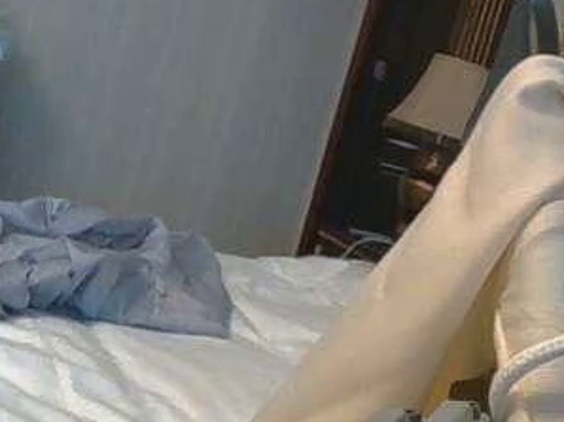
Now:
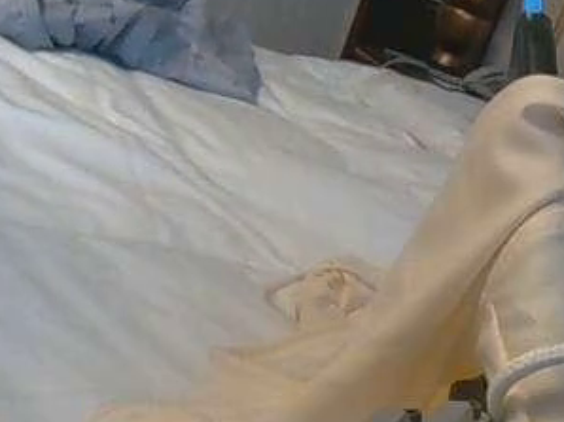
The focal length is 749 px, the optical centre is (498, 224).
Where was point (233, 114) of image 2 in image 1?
[206, 360]
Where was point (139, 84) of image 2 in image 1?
[101, 342]
